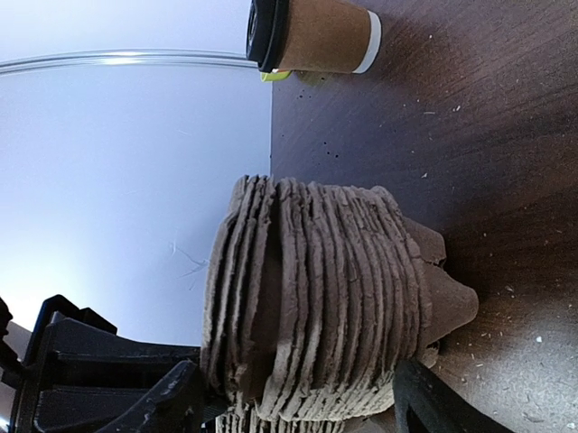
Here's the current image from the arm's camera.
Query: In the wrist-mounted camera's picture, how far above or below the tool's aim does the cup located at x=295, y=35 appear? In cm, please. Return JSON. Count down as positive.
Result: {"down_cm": -12.9}
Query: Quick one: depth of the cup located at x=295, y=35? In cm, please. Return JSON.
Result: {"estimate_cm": 20.2}
